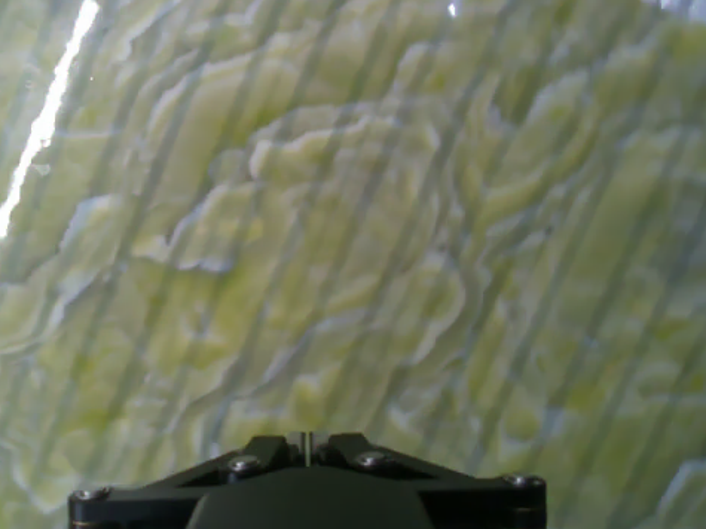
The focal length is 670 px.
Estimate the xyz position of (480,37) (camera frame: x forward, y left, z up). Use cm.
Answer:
(51.0, -9.6, 17.0)

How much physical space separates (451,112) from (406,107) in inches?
1.34

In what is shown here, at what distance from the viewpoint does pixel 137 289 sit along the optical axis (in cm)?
52.9

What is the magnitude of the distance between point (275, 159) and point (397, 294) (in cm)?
14.2

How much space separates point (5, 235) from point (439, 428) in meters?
0.378

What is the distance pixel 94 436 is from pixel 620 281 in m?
0.434

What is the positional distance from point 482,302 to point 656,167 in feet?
0.537

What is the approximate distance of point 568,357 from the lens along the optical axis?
1.744 ft

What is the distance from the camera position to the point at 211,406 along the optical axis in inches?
21.14

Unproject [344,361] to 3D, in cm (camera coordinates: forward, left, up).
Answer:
(53.3, 0.7, -7.7)

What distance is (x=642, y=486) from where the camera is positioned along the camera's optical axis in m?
0.541

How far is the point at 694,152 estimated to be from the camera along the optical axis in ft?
1.698

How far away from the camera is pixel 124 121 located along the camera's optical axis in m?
0.516

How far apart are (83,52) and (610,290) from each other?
17.51 inches

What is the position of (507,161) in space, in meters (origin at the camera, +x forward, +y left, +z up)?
(0.518, -0.118, 0.079)

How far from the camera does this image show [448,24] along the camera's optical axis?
50.9 centimetres

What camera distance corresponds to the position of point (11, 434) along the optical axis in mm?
540

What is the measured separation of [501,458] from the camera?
1.767 ft
